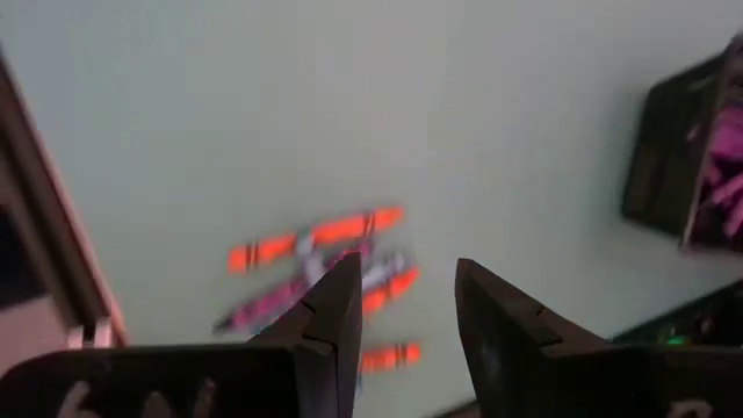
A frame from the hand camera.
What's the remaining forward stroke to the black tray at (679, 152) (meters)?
0.107 m
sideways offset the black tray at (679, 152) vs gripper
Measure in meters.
0.158 m to the right
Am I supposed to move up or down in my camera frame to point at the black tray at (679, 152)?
Up
